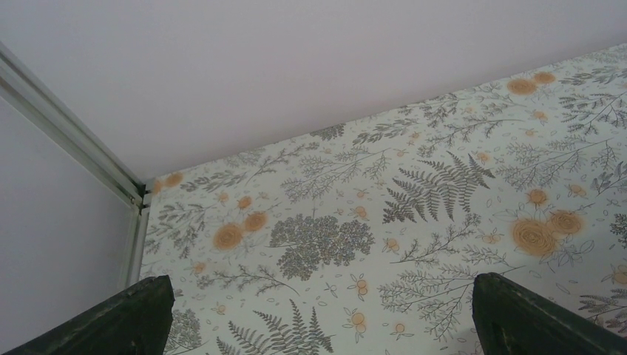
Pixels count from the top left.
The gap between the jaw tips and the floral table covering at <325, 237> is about 30.5 cm.
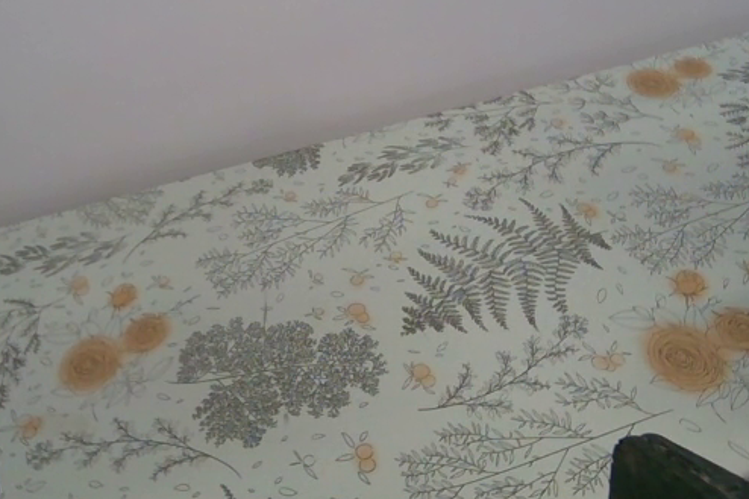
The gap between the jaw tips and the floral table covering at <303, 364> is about 31.7 cm.
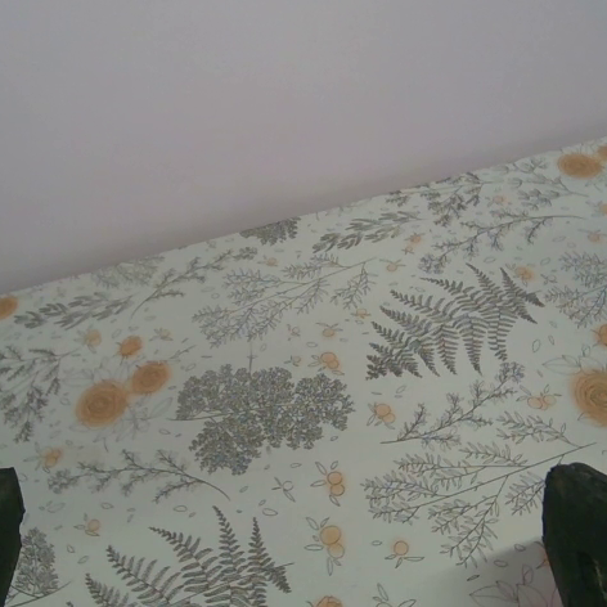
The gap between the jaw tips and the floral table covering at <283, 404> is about 31.7 cm.
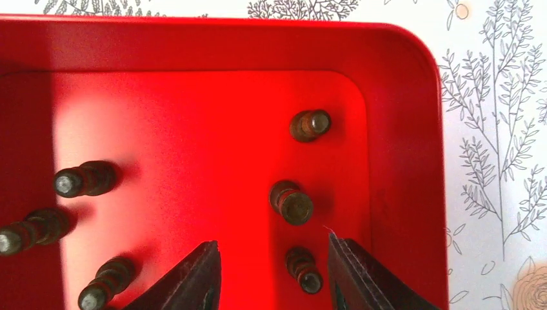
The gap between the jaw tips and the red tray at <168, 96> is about 9.1 cm.
